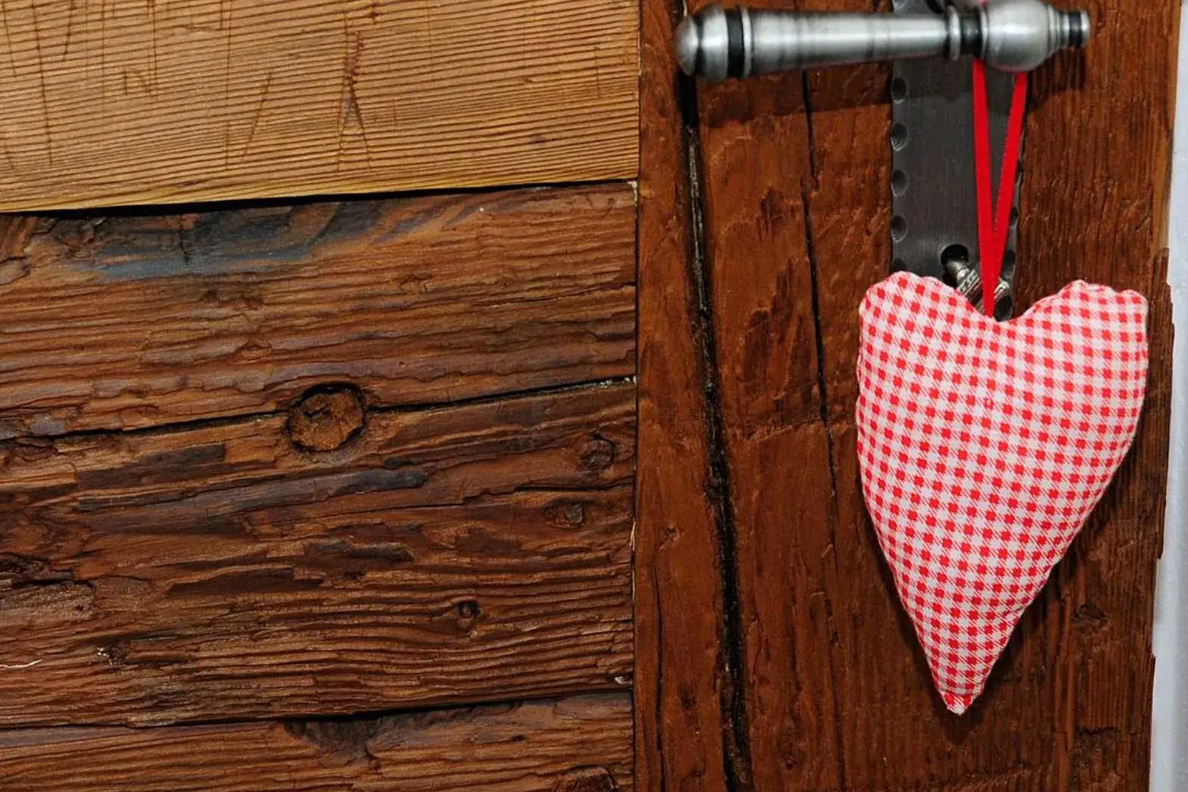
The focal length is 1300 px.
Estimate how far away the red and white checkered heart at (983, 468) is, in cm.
52.0
